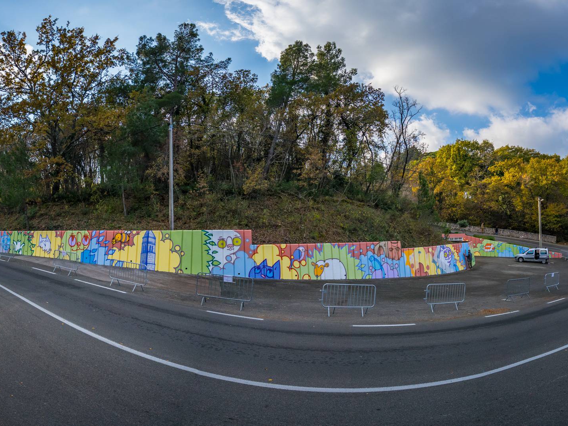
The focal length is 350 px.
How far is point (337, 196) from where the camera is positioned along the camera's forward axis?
3165cm

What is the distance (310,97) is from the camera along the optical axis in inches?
1216

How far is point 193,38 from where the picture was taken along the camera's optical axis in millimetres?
33744

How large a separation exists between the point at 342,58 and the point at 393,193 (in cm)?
1404

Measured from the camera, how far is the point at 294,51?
1350 inches

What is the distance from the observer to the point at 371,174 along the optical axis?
33.2m

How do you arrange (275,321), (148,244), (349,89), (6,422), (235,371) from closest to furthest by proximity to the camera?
(6,422), (235,371), (275,321), (148,244), (349,89)

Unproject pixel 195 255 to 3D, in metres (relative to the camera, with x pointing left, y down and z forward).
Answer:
(4.56, 2.20, 18.38)

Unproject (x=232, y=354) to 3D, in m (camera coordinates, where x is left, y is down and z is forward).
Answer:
(1.12, 3.13, 7.80)

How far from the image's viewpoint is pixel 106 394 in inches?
234

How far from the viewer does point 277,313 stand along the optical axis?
11.8 metres

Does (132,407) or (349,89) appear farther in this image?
(349,89)

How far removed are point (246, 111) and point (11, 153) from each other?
19910 mm

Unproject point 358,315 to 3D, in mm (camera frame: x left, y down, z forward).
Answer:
(-2559, 3484, 11998)

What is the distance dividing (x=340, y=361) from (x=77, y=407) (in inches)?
193

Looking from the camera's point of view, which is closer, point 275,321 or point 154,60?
point 275,321

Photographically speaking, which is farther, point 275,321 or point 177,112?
point 177,112

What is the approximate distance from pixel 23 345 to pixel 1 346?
397 mm

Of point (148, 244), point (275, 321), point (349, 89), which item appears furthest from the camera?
point (349, 89)

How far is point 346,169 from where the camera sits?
32953 mm

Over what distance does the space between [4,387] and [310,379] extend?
5.26 meters

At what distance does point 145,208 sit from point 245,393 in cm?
2631

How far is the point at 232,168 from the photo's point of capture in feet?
100.0
